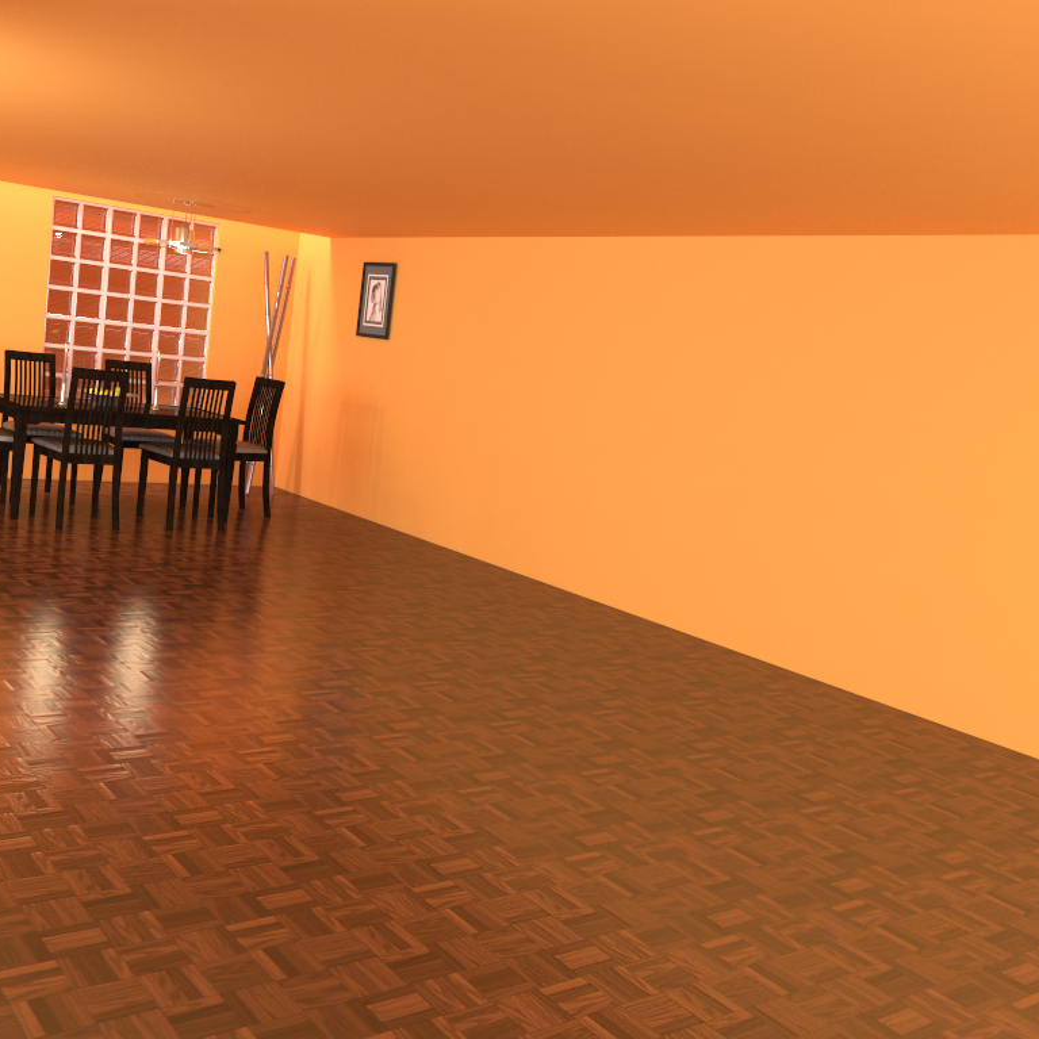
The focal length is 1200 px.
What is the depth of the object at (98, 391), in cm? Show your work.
Edge pixels: (77, 394), (145, 402)
Physical size ~ 36.8 cm
Apparent size = sqrt((145 - 77)**2 + (402 - 394)**2) = 68 px
Depth = focal length * physical size / apparent size = 1200 * 36.8 / 68 = 649.4 cm
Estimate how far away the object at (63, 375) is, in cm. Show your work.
Edge pixels: (62, 349), (62, 402)
Physical size ~ 27.9 cm
Apparent size = 402 - 349 = 53 px
Depth = focal length * physical size / apparent size = 1200 * 27.9 / 53 = 631.7 cm
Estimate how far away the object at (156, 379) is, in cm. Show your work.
Edge pixels: (157, 358), (157, 406)
Physical size ~ 26.7 cm
Apparent size = 406 - 358 = 48 px
Depth = focal length * physical size / apparent size = 1200 * 26.7 / 48 = 667.5 cm
